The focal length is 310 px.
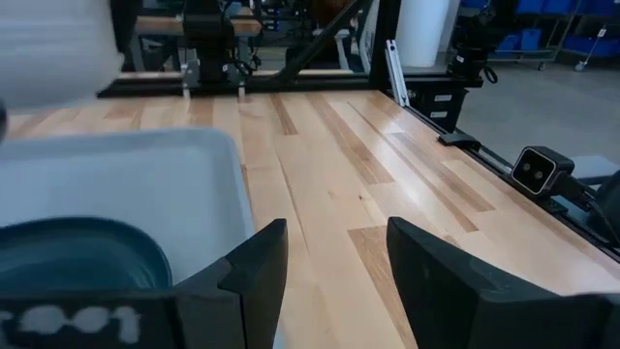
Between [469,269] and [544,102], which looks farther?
[544,102]

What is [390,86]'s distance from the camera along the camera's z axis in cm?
71.4

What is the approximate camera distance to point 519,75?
170.96 inches

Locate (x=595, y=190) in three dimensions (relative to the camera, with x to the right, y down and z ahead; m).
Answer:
(0.299, 0.014, 0.327)

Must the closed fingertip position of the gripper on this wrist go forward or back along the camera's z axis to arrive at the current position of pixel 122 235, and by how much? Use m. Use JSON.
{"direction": "forward", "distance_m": 0.137}

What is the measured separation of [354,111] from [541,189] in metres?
0.334

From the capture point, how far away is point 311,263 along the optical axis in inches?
10.66

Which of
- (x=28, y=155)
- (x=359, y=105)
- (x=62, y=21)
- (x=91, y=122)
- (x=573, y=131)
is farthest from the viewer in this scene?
(x=573, y=131)

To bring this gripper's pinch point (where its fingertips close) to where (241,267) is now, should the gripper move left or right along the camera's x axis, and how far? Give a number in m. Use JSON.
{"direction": "left", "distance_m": 0.026}

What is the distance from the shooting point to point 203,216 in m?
0.314

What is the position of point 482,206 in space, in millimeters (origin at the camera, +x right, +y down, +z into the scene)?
(194, 32, 355)

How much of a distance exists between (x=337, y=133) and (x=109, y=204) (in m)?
0.329

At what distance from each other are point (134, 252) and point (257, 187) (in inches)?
5.99

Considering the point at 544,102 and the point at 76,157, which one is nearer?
the point at 76,157

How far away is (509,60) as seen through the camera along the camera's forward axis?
15.882 ft

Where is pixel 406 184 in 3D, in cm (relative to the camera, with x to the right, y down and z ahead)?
(11.6, 0.9, 38.6)

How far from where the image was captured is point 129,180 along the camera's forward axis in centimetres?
36.2

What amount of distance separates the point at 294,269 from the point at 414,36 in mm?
4225

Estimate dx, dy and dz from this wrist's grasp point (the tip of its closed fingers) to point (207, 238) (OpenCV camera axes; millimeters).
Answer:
(-106, 37, 178)

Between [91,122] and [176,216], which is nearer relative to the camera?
[176,216]

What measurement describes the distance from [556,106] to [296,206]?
4.094 meters

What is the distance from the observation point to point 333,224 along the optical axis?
12.44 inches

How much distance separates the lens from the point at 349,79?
28.27 inches

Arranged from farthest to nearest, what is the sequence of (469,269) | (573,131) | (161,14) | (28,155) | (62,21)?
(573,131) > (161,14) > (28,155) > (62,21) > (469,269)

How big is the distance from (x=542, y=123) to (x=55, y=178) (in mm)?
3534

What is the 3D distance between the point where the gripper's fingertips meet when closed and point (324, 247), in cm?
18.3

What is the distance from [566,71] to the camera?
4694mm
